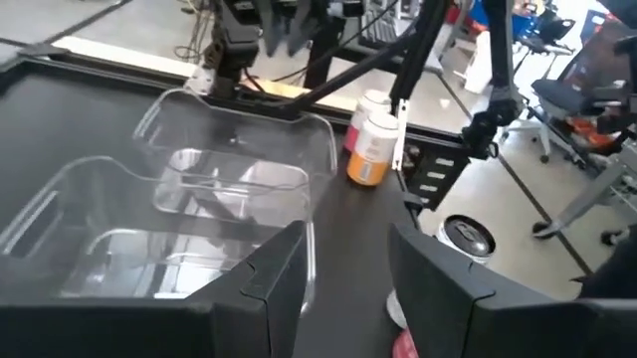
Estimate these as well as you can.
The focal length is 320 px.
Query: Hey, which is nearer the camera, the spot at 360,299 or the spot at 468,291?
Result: spot at 468,291
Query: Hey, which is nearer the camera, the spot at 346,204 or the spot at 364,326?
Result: spot at 364,326
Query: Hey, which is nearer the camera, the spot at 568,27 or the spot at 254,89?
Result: spot at 254,89
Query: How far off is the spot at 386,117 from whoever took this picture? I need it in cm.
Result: 60.9
